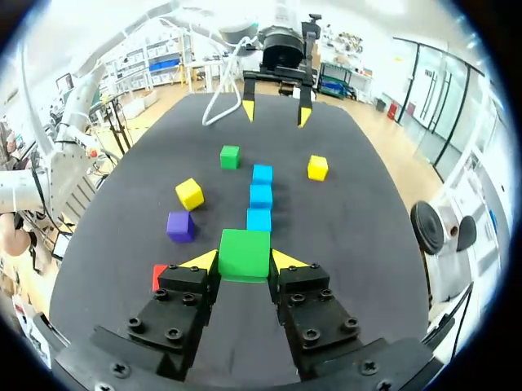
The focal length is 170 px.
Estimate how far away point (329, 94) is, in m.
3.242
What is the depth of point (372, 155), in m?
0.382
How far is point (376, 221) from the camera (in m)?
0.243
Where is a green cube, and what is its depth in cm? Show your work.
Pixel: (244, 254)
Edges: (217, 254), (269, 257)
Apparent size = √((269 − 217)² + (257 − 254)²) = 52 px
Real size ≈ 2.9 cm
Distance = focal length × real size ÷ apparent size = 170 × 2.9 ÷ 52 = 9.5 cm
